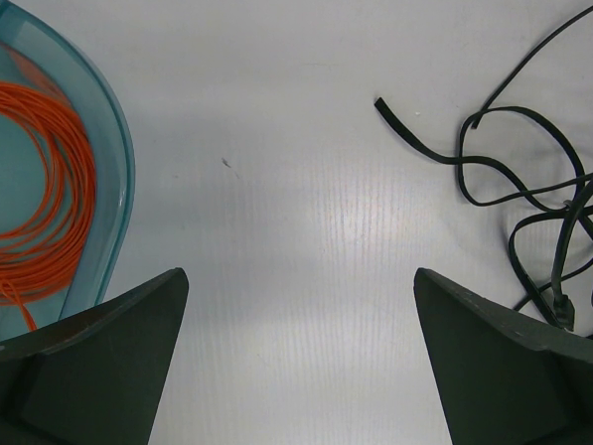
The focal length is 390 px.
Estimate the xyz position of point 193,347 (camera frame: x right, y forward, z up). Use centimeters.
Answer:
(-7.1, 26.6, -8.6)

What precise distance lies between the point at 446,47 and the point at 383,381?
0.241 m

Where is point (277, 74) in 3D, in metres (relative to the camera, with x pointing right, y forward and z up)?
(-0.012, 0.257, 0.096)

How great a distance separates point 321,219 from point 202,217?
0.262ft

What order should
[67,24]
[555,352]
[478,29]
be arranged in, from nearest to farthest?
[555,352]
[67,24]
[478,29]

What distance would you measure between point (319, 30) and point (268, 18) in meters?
0.034

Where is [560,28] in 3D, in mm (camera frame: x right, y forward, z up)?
(187, 273, 137)

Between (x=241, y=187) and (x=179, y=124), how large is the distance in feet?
0.185

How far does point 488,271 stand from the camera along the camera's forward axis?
282 mm

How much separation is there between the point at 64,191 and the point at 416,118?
0.770ft

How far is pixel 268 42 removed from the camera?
0.255 meters

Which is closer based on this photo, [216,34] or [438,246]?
[216,34]

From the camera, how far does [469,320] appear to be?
3.92 inches

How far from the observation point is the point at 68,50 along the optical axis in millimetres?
170

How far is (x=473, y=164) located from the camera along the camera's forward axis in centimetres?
27.5

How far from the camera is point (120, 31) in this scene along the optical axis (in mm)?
246

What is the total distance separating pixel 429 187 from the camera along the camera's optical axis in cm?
27.3

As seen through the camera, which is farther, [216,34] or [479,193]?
[479,193]

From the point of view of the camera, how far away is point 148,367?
114mm

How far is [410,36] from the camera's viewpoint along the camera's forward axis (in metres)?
0.264

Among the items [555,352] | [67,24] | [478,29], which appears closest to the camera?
[555,352]

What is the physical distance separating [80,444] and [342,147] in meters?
0.222
